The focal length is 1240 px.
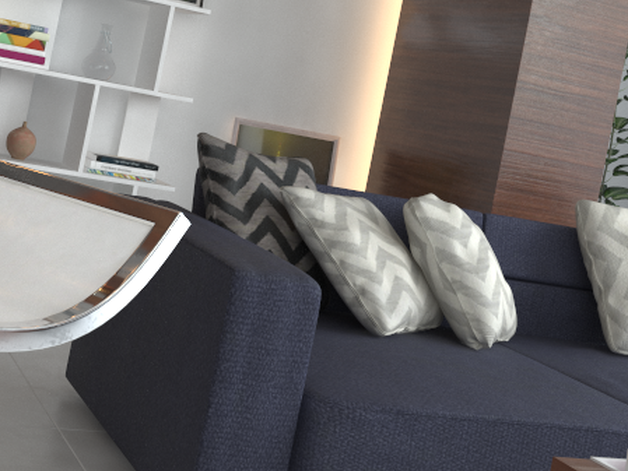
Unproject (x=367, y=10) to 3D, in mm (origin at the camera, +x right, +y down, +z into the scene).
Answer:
(237, -1002, 5438)

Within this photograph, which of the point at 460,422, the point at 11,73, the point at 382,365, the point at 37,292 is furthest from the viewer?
the point at 11,73

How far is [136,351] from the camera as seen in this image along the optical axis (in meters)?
2.61

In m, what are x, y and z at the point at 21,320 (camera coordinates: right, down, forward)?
(-0.18, 0.05, 0.78)

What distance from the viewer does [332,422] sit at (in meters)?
2.24

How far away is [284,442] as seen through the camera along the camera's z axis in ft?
7.39

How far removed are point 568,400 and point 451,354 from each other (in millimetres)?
293

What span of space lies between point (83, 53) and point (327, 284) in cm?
234

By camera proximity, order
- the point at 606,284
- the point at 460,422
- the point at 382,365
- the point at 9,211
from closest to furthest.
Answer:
the point at 9,211 → the point at 460,422 → the point at 382,365 → the point at 606,284

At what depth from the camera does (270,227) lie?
9.39 ft

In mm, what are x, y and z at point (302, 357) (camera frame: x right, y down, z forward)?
(-19, 213, 2238)

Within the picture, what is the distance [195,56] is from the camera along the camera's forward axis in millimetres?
5167

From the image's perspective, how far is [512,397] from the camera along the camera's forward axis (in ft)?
8.20

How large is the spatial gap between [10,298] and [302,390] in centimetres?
146

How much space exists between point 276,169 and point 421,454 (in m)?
0.90

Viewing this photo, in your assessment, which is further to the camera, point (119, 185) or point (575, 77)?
point (119, 185)

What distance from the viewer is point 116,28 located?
502 centimetres

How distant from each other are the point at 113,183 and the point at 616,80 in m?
2.06

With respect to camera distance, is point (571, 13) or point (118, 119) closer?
point (571, 13)

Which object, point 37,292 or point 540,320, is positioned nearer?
point 37,292

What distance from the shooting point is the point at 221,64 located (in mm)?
5220

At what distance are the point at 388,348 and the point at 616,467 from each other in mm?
743

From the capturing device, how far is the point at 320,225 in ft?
9.28
